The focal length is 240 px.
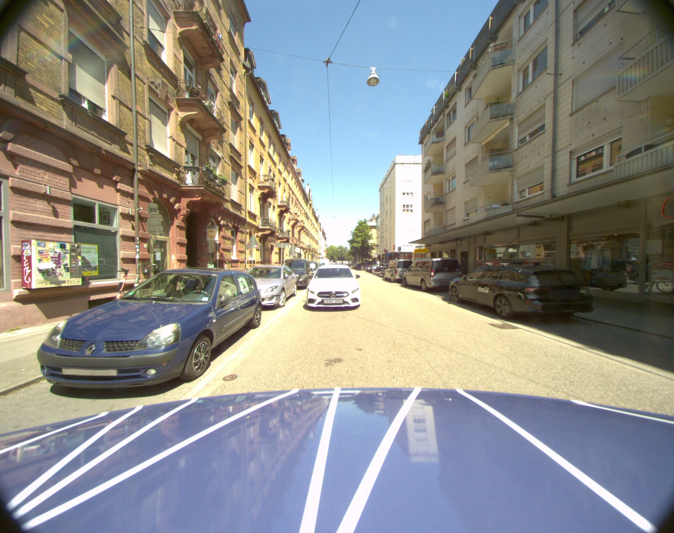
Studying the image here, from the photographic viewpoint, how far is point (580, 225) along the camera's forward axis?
9501 mm

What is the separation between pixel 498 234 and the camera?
1438 cm

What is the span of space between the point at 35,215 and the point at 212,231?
6212 millimetres

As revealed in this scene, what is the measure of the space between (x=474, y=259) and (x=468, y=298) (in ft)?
33.4

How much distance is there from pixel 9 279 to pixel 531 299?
11.2m

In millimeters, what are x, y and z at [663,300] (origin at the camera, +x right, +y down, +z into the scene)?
(10043, 1038, 7254)

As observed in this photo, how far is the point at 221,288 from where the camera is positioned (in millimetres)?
4191

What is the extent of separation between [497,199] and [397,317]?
41.2 feet

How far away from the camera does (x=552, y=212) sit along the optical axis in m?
9.41

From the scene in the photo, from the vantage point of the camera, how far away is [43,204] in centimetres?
539

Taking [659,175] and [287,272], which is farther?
[287,272]

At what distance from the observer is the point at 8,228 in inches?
189

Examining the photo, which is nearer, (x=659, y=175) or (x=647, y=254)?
(x=659, y=175)

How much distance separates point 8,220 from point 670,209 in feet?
53.6

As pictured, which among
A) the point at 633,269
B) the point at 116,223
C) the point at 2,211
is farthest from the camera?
the point at 633,269

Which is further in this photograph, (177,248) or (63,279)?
(177,248)

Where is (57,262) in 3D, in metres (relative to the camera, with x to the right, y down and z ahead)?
(-6.28, -0.09, 5.37)

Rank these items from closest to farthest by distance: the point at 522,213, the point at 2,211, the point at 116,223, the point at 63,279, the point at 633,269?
the point at 2,211, the point at 63,279, the point at 116,223, the point at 633,269, the point at 522,213

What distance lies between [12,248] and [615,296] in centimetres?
1668

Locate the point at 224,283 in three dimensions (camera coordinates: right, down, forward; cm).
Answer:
(-214, 33, 453)

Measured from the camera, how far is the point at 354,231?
61.2m

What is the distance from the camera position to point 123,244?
740 cm

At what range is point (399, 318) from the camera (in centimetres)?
706
